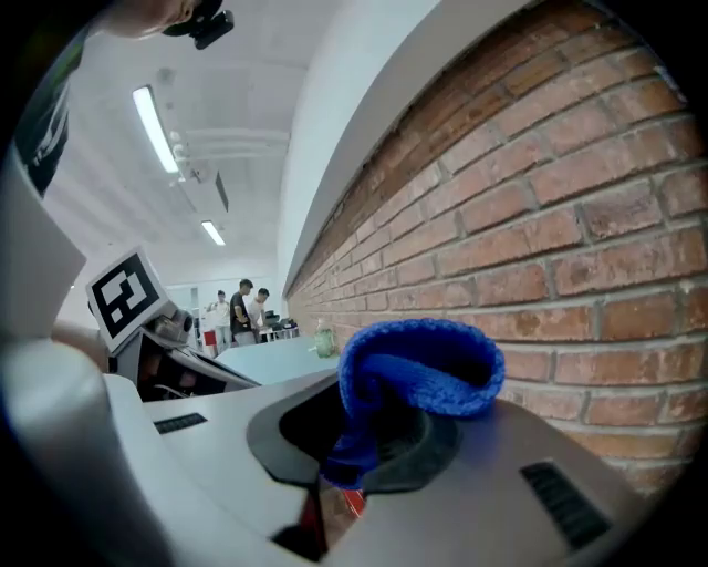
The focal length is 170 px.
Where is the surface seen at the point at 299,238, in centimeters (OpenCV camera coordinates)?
(-33.3, -27.2, 90.1)

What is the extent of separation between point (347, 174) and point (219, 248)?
470.8 cm

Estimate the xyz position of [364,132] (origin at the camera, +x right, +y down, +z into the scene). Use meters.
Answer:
(0.016, -0.374, 0.321)

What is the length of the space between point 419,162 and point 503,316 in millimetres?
347

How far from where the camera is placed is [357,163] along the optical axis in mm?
427

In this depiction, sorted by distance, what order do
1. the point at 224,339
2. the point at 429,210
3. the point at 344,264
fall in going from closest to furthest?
the point at 429,210, the point at 344,264, the point at 224,339

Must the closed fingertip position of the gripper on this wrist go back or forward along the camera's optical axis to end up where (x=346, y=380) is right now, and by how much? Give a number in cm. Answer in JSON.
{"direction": "back", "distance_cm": 3.3}

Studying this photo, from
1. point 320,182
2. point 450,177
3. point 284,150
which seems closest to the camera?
point 450,177

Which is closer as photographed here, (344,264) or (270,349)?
(344,264)

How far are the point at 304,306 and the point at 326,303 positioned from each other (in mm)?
791

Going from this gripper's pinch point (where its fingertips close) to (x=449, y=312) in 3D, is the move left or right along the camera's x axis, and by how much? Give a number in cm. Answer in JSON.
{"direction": "right", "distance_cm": 18.1}

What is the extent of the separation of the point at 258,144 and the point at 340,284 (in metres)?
1.71

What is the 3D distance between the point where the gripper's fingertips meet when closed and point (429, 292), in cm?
27.8

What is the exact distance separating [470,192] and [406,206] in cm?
15.8

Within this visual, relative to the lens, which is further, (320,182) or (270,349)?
(270,349)

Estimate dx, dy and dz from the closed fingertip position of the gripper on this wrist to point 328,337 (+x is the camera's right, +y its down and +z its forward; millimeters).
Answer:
(-148, 210, 732)

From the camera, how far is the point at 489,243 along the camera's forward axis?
216mm

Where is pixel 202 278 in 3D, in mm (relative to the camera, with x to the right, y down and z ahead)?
(-3923, -204, 3341)

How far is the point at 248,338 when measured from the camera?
241.9cm

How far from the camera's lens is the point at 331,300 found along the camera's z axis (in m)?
0.89

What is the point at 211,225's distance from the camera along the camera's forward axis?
2440 millimetres

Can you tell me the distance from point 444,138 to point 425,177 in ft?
0.29

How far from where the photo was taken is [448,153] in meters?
0.25

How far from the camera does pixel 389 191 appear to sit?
0.41 m

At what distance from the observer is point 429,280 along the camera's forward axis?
1.083 feet

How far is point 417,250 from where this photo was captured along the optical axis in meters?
0.35
